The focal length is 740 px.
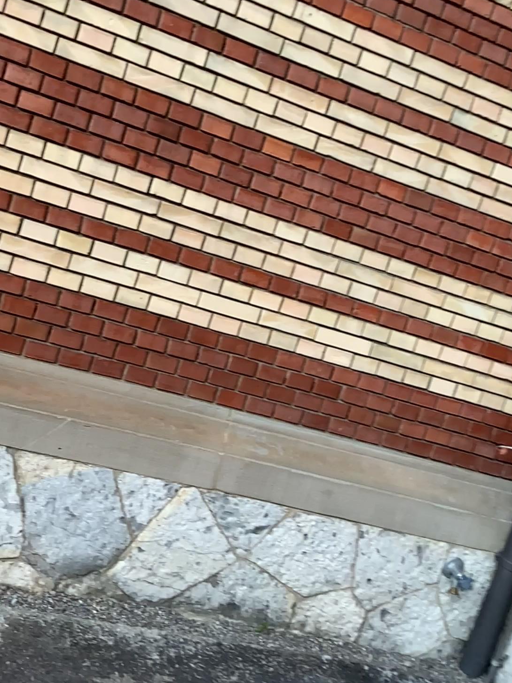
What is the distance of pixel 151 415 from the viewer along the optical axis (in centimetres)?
291

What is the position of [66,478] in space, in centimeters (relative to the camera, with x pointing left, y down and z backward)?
(70, 51, -284)

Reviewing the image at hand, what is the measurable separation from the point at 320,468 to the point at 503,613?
40.5 inches

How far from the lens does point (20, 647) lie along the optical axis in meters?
2.57

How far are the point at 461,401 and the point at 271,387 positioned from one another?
2.83 ft

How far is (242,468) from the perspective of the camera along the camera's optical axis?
9.86ft

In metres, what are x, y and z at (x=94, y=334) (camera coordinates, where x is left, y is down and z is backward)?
(0.61, -0.03, -2.84)

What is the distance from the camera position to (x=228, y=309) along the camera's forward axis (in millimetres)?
2923

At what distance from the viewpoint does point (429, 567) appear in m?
3.30

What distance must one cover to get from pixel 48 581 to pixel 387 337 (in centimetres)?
163

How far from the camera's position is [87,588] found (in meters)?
2.94

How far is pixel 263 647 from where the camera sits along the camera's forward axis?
3.01 metres

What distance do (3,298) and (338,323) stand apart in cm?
130

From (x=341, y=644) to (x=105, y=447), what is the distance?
1317 millimetres

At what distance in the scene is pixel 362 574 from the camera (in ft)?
10.6

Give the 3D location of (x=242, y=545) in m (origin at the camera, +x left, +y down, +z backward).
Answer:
(0.05, 0.82, -3.07)

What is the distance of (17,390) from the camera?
2.77m

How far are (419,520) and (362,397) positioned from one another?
0.59 m
